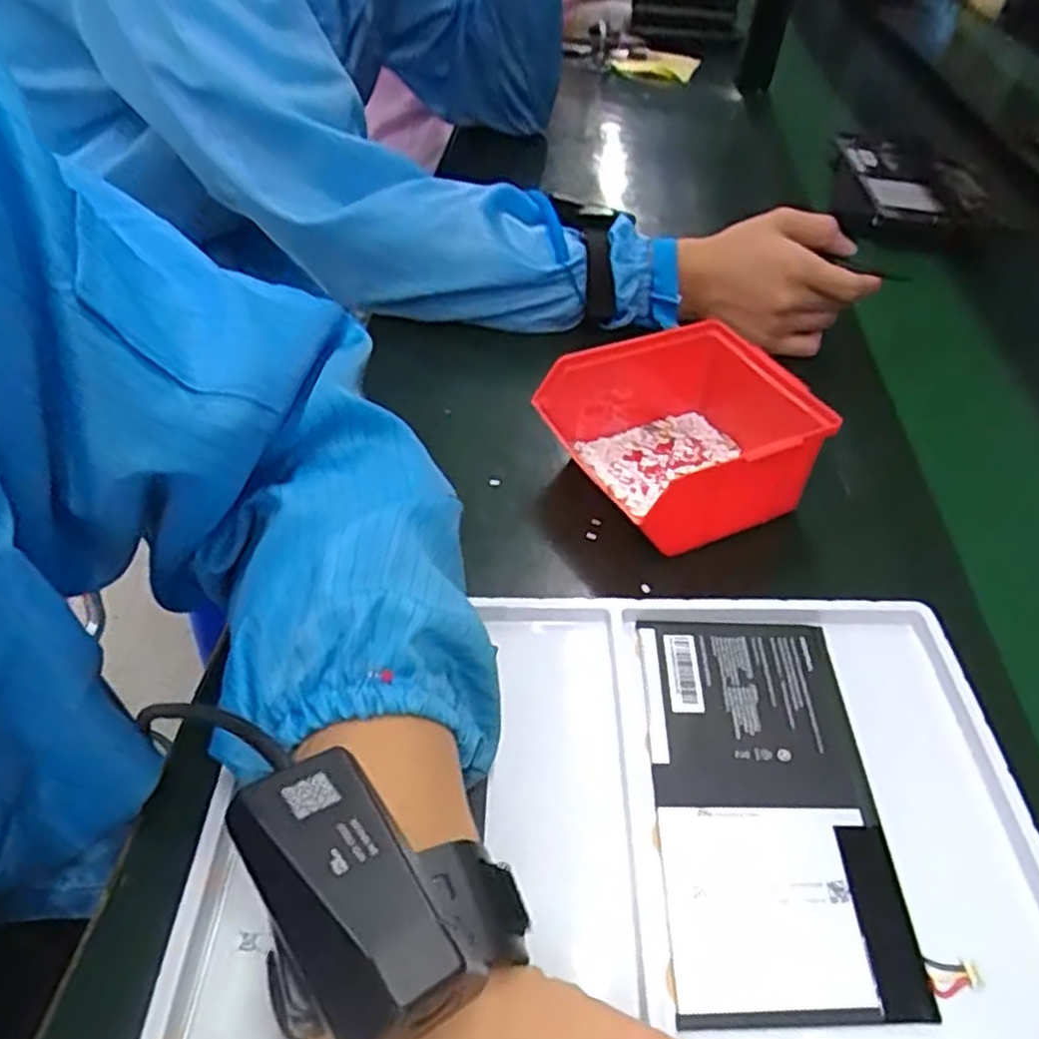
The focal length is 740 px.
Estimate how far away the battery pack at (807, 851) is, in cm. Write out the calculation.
Opposite edges: (807, 626), (807, 1028)
Physical size ≈ 16.6 cm
Apparent size = 1028 - 626 = 402 px
Distance = focal length * physical size / apparent size = 740 * 16.6 / 402 = 30.6 cm
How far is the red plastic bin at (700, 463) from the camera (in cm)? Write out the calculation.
Opposite edges: (613, 343), (780, 517)
Physical size ≈ 14.4 cm
Apparent size = sqrt((780 - 613)^2 + (517 - 343)^2) = 241 px
Distance = focal length * physical size / apparent size = 740 * 14.4 / 241 = 44.2 cm
